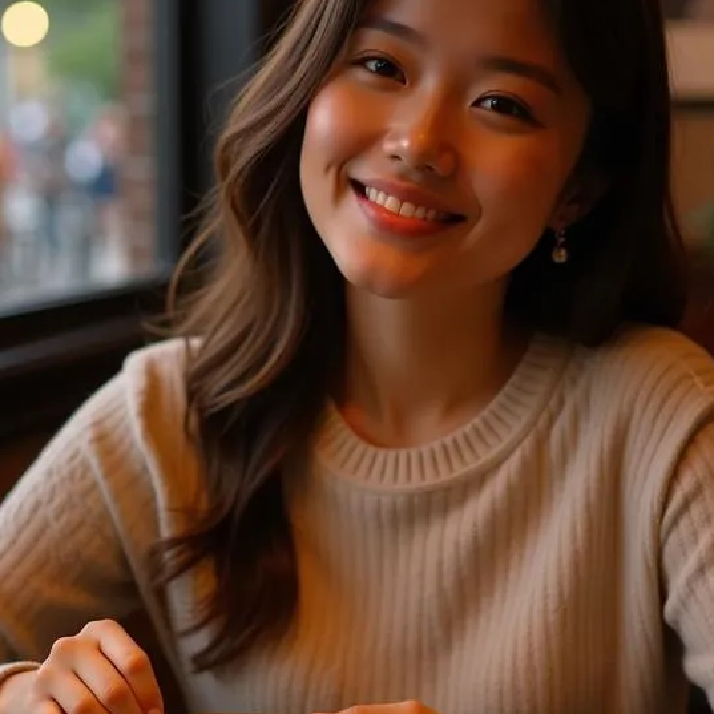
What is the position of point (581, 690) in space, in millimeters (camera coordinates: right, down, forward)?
(188, 279, 1486)

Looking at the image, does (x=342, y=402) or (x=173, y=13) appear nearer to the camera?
(x=342, y=402)

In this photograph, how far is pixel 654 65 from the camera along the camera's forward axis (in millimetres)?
1514

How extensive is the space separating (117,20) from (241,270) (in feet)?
6.93

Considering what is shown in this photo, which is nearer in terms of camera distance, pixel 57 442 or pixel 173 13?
pixel 57 442

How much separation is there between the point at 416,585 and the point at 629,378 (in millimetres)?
254

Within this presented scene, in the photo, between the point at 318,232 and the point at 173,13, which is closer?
the point at 318,232

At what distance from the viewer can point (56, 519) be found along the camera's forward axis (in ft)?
5.10

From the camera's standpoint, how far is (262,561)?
5.00ft

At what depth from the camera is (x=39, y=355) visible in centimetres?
223

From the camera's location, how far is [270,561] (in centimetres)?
153

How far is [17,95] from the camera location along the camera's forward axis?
12.2 m

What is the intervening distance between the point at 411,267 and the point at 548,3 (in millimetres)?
249

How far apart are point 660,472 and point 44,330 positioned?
1219mm

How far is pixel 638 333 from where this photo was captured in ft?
5.17

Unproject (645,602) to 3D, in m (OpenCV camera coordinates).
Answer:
(0.24, 0.21, 1.48)

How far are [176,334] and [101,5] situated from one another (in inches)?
301

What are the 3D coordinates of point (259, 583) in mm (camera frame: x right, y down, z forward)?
(-82, 191, 1516)

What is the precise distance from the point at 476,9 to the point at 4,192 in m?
10.1

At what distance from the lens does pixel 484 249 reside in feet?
4.70

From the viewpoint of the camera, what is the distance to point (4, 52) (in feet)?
41.7
